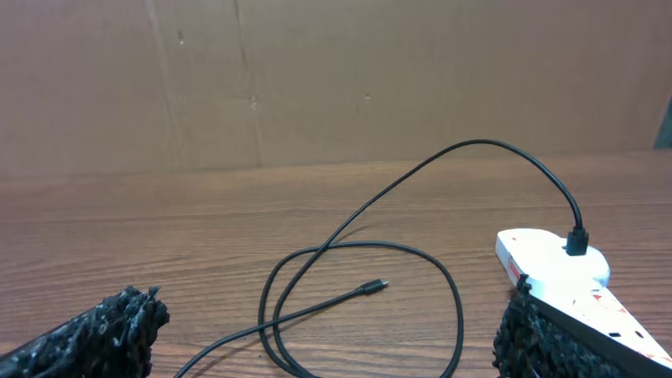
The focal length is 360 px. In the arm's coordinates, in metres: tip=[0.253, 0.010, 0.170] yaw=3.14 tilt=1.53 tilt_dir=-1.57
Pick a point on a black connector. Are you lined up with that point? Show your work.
Black connector: at (577, 238)
Going straight down, the gripper lands: below the image
Error right in the image ~ 0.186 m
Error up in the image ~ 0.163 m
Image right, in the arm's axes = (cos(yaw), sin(yaw)) = (cos(3.14), sin(3.14)) = (-1.000, 0.002)
Image up, in the arm's axes = (-sin(yaw), cos(yaw)) = (-0.002, -1.000)
Move = error right * image right + error up * image up = 0.186 * (-1.000, 0.002) + 0.163 * (-0.002, -1.000) = (-0.186, -0.163) m
New position = tip + move = (0.253, 0.010) + (-0.186, -0.163) = (0.067, -0.153) m
Length of the move = sqrt((-0.186)**2 + (-0.163)**2) = 0.247 m
Lined up (within 0.02 m)? 0.247 >= 0.02, so no
